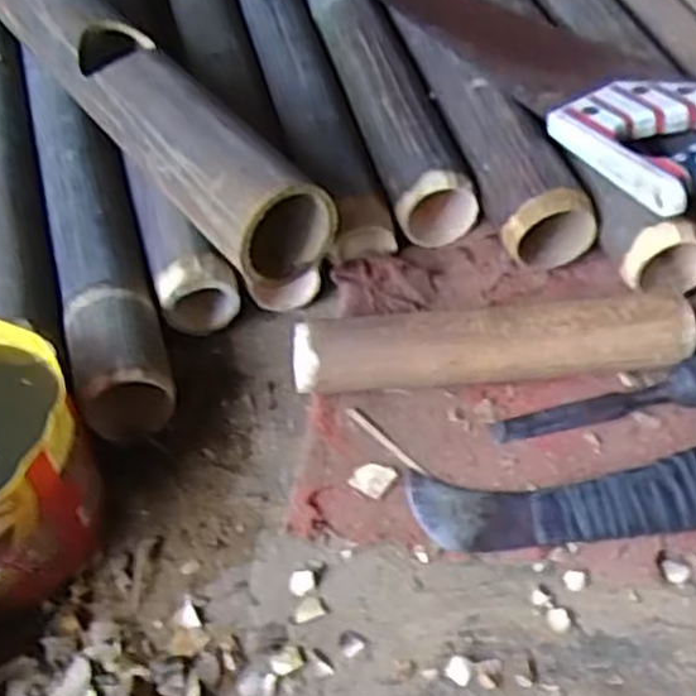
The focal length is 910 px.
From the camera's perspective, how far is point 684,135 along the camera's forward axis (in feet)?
2.043

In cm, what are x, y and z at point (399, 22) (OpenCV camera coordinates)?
(4.5, -28.6, 79.3)

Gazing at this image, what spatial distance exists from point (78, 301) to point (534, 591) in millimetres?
337

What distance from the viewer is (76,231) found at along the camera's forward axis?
2.088 feet

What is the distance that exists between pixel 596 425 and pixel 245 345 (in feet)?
0.799

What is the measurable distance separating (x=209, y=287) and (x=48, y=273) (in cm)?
11.2

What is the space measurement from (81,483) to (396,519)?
0.184 metres

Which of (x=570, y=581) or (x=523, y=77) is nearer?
(x=570, y=581)

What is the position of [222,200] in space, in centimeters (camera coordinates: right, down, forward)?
(-7.6, -8.9, 54.7)

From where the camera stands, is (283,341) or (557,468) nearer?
(557,468)

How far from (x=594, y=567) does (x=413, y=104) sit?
0.367 meters

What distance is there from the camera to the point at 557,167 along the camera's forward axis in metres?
0.616

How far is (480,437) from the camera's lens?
56.0 centimetres

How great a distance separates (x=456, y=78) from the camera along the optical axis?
70.6cm

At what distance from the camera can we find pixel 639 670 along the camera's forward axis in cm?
47.4

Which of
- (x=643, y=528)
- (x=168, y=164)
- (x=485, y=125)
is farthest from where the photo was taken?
(x=485, y=125)

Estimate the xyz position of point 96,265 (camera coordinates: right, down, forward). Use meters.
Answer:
(-0.169, -0.055, 0.608)

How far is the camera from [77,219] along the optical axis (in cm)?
64.5

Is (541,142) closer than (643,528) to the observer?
No

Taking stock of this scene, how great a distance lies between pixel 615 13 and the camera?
28.71 inches

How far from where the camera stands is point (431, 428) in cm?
57.0

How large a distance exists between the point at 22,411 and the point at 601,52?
0.492m

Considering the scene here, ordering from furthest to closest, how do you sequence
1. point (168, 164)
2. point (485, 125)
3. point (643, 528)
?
point (485, 125) → point (168, 164) → point (643, 528)
